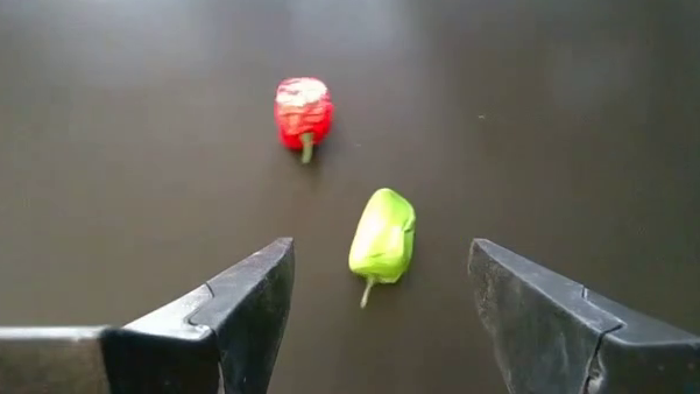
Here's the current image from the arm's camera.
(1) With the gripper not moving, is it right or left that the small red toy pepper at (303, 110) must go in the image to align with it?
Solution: right
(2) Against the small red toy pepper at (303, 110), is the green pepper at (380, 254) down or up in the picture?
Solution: down
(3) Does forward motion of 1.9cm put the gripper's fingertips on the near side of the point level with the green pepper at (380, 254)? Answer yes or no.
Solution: yes
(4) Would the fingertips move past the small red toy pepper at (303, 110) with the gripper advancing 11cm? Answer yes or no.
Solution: yes
